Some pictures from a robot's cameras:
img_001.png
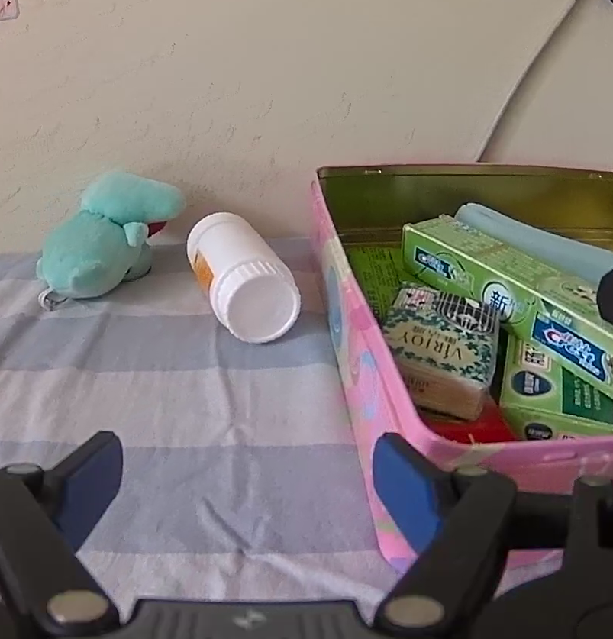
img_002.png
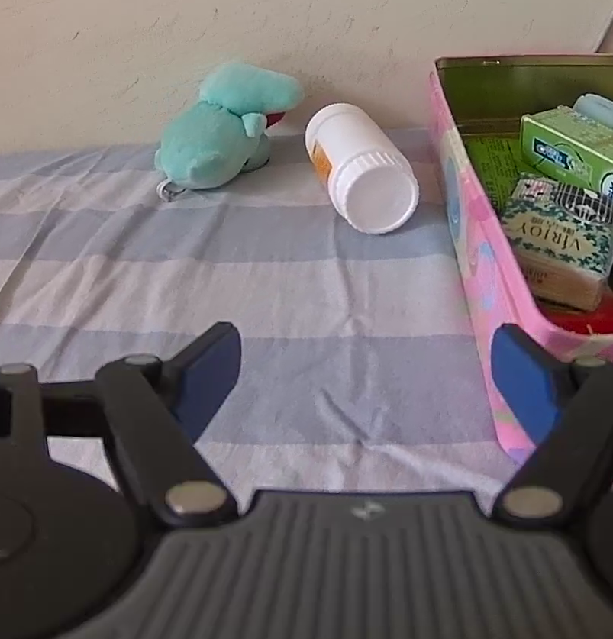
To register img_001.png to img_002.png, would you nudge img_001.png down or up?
up
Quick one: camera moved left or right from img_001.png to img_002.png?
left
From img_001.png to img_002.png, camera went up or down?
down
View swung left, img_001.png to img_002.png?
yes
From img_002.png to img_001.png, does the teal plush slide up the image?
no
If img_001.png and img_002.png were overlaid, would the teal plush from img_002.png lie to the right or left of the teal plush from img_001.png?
right
